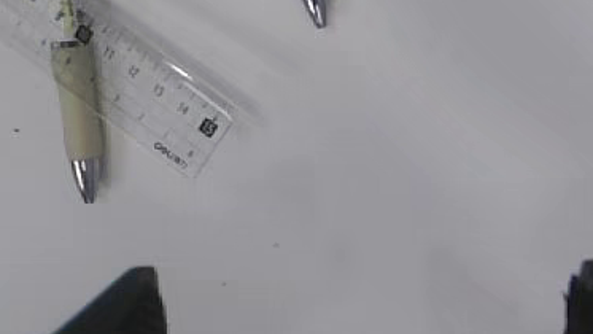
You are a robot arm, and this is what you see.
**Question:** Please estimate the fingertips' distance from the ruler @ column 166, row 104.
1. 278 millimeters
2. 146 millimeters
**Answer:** 2

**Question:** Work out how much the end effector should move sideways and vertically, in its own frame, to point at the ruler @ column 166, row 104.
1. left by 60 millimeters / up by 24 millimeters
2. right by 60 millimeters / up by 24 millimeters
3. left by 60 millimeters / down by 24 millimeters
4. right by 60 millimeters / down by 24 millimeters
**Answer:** 3

